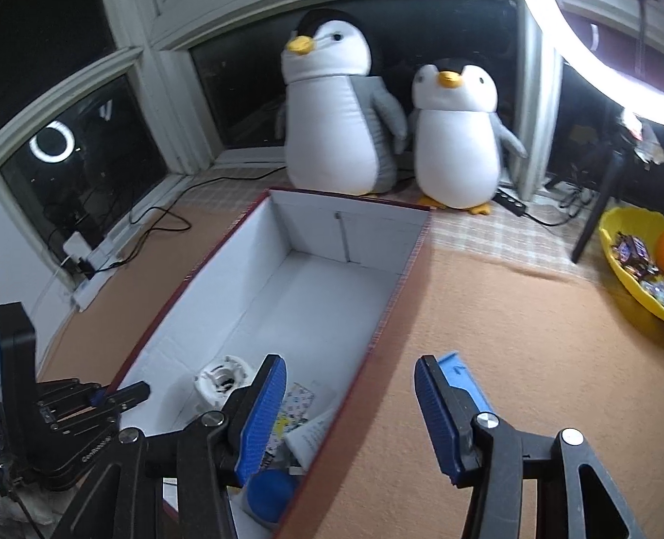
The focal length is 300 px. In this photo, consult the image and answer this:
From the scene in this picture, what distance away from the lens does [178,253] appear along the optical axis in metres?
0.467

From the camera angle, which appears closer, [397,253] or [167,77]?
[397,253]

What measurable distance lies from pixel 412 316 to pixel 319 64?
1.077ft

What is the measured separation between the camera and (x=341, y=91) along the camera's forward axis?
1.125 feet

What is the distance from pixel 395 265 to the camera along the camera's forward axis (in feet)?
1.097

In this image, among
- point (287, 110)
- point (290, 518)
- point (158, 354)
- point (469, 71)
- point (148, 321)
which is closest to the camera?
point (290, 518)

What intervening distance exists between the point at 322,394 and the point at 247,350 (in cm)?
10.1

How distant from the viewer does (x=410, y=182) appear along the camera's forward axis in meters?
0.474

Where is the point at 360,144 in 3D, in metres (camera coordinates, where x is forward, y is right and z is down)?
(0.386, 0.037, -0.171)

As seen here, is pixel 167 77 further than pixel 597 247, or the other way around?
pixel 167 77

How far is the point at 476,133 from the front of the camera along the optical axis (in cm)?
31.4

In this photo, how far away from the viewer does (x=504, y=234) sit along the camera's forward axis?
359mm

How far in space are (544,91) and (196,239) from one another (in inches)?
22.86

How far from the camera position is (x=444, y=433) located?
74 millimetres

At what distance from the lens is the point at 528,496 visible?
15.6 centimetres

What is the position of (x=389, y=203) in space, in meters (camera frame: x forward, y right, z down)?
(0.274, 0.053, -0.062)

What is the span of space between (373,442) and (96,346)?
443 millimetres

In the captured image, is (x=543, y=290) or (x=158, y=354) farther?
(x=543, y=290)

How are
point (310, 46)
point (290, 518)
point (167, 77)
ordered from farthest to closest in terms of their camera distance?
point (167, 77) → point (310, 46) → point (290, 518)

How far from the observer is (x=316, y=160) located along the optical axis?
40.8 cm

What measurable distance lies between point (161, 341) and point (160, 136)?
0.591 meters

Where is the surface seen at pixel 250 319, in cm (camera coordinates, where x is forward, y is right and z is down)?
(34.0, -9.6, 5.8)

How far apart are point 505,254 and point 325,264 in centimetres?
23.2
